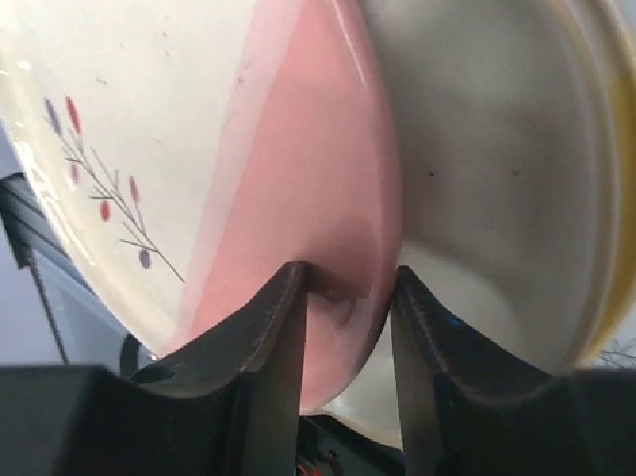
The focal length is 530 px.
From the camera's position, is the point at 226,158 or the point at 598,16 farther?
the point at 226,158

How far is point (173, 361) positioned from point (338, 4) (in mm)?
86

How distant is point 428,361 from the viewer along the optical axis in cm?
8.1

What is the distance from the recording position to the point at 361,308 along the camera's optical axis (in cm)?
14.8

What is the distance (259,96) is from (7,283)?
1.478ft

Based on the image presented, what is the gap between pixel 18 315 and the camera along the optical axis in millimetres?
531

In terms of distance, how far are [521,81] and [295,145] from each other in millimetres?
64

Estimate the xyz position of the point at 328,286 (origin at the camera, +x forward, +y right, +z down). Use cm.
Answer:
(15.7, 0.3, 1.4)

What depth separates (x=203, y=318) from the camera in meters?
0.215

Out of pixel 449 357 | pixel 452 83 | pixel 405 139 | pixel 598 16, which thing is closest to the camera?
pixel 449 357

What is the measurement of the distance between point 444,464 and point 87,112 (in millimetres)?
213

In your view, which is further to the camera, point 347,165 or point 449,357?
point 347,165

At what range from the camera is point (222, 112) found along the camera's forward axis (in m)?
0.171

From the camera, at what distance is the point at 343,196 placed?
0.141m

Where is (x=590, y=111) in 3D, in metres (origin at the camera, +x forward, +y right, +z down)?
(0.131, 0.071, -0.033)

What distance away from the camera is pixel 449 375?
7.2 centimetres

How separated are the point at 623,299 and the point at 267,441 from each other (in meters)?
0.120

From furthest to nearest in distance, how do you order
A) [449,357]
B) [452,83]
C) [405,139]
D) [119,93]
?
[119,93] > [405,139] > [452,83] > [449,357]

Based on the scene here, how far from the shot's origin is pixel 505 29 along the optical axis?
0.436ft

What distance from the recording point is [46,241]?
0.463 meters

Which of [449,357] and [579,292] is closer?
[449,357]

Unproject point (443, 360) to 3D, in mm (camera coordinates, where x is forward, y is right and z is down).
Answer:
(81, 19, 19)

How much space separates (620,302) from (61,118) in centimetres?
23.2
